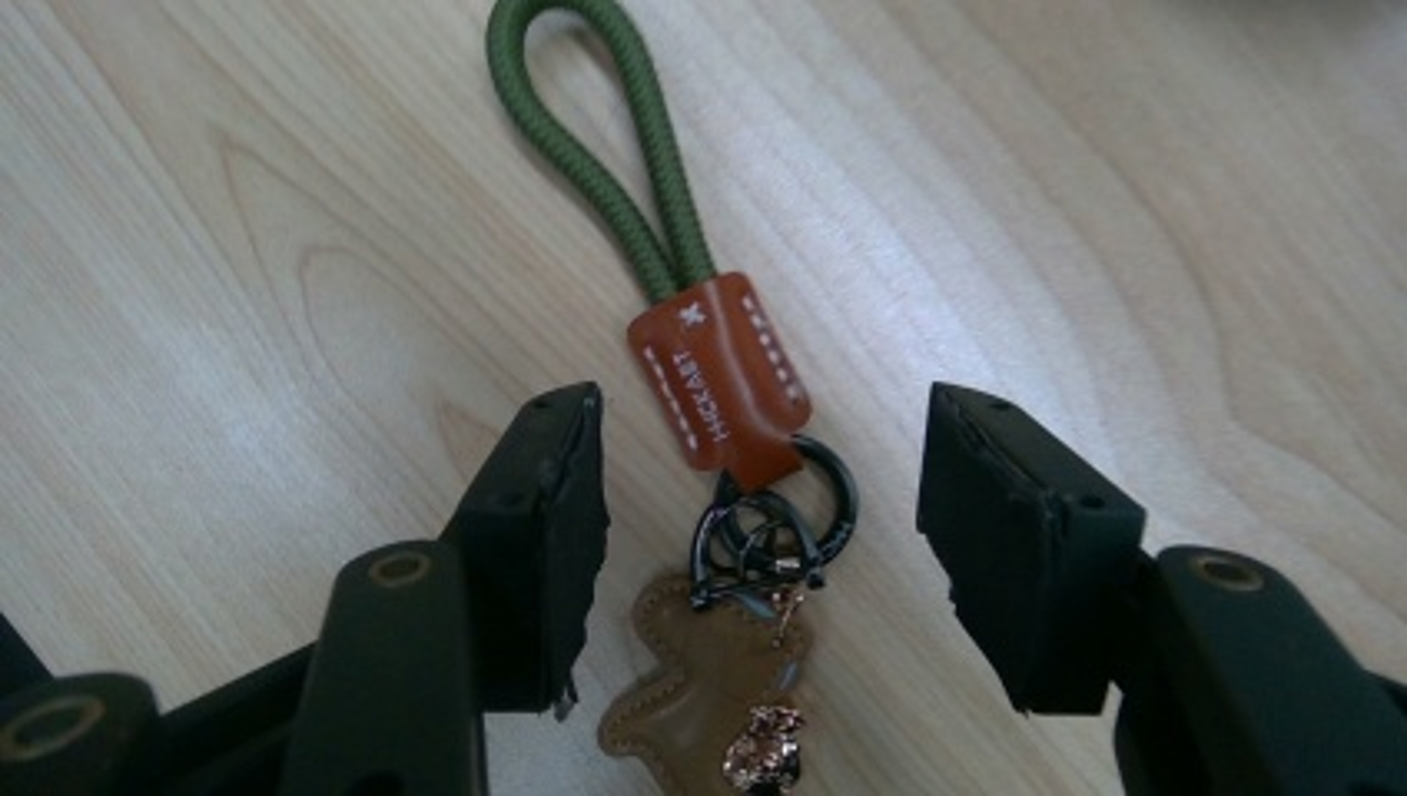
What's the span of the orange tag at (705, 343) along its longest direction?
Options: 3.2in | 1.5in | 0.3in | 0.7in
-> 1.5in
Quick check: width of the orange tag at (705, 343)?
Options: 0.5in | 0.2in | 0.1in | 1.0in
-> 1.0in
